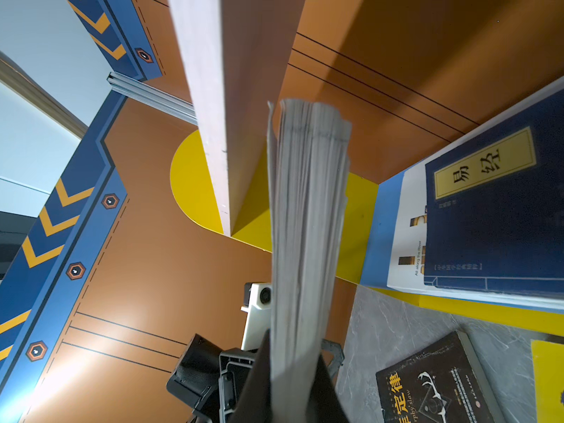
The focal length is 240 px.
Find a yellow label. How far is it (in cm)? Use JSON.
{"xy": [508, 156], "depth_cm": 19.2}
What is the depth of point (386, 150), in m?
0.666
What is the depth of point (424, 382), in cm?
39.6
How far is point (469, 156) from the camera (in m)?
0.228
